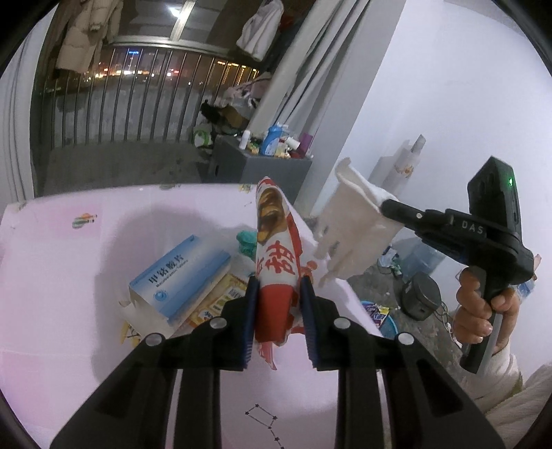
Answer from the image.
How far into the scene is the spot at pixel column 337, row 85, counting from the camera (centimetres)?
Around 119 cm.
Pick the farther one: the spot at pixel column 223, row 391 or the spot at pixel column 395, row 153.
That would be the spot at pixel column 395, row 153.
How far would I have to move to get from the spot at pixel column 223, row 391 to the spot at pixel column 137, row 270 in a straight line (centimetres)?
It's about 20 cm.
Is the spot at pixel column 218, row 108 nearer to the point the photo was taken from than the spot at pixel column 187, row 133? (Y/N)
Y.
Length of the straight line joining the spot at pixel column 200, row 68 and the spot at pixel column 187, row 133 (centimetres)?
The distance is about 75 cm.
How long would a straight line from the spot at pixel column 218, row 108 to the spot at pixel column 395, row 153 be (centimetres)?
It comes to 153 cm.
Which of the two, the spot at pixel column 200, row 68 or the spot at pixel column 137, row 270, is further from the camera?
It's the spot at pixel column 200, row 68.
